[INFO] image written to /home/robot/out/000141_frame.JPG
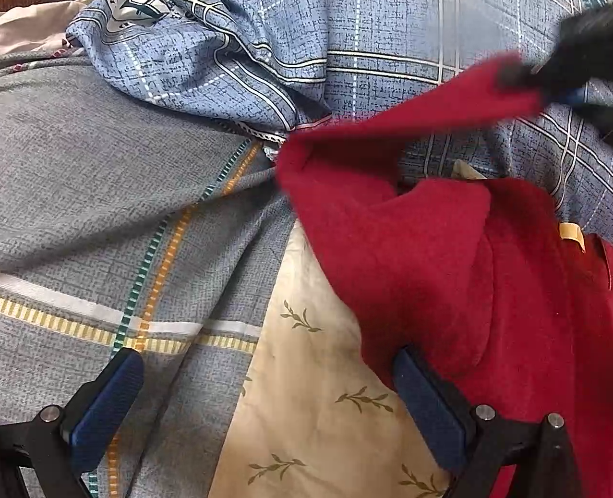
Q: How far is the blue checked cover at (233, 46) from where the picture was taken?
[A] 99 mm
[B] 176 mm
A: B
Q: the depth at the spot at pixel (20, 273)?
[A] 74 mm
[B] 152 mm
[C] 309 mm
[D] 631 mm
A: A
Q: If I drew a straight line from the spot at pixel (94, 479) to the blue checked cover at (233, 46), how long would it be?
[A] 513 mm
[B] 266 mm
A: B
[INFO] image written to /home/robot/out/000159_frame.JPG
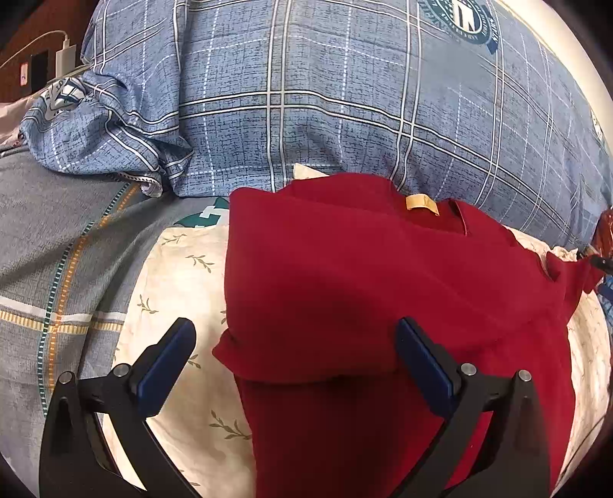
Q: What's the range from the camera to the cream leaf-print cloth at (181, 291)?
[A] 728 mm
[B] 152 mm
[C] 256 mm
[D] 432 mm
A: B
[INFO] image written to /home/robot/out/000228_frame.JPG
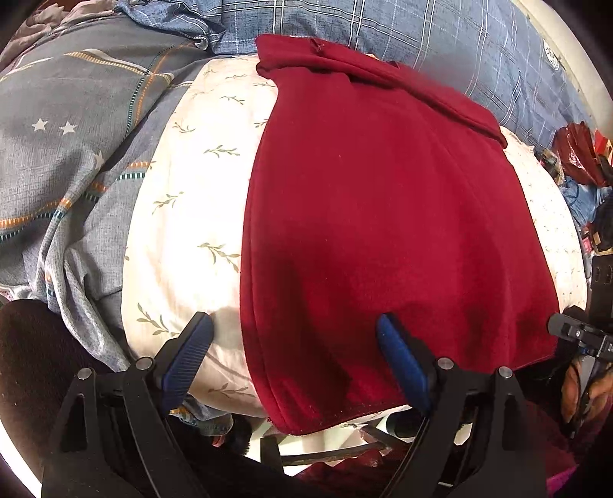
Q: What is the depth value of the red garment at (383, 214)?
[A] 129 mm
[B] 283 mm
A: A
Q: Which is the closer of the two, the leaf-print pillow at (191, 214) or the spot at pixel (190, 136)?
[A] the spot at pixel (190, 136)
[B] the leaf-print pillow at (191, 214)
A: B
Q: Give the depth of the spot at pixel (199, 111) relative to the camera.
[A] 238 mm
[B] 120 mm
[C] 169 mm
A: C
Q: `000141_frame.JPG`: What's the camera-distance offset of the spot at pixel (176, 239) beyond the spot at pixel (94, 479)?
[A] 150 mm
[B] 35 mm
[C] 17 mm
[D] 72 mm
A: D
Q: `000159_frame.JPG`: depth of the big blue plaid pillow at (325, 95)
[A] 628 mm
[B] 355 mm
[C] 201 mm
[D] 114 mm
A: C
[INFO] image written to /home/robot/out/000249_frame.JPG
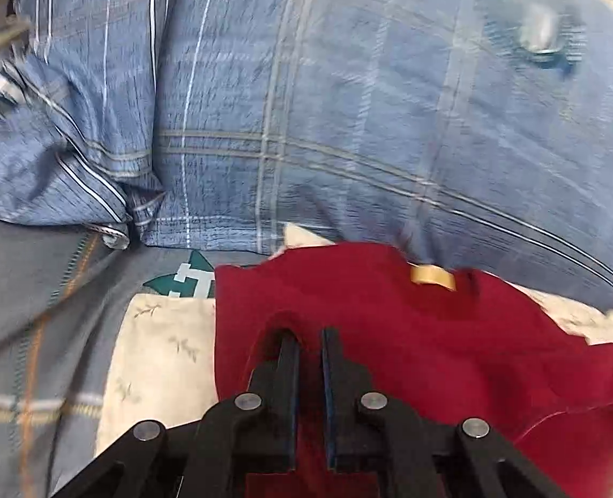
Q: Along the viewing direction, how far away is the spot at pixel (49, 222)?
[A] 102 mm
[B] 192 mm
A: B
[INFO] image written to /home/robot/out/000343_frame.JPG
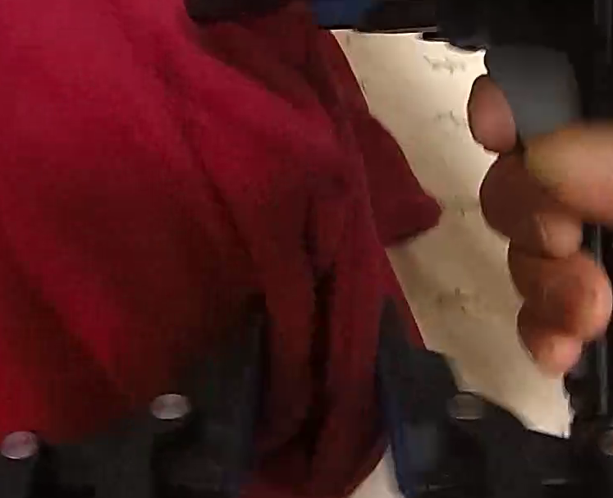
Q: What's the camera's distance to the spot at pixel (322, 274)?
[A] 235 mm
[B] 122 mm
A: B
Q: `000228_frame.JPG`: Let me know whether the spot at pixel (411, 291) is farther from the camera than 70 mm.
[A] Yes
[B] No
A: A
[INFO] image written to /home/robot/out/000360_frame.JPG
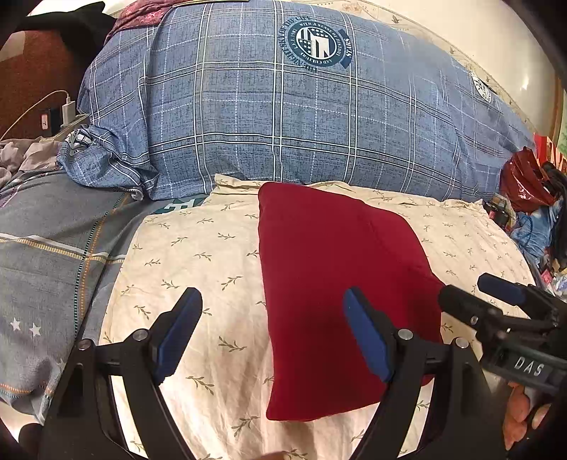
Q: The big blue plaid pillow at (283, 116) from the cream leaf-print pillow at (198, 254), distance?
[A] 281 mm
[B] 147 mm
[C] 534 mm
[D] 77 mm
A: A
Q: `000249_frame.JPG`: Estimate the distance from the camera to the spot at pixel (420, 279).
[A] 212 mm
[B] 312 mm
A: B
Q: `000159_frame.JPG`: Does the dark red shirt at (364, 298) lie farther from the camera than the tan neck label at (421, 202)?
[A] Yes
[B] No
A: B
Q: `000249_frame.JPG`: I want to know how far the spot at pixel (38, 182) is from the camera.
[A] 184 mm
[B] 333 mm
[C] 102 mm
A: A
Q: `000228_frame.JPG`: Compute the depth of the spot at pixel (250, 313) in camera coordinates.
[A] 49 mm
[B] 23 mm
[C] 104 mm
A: C
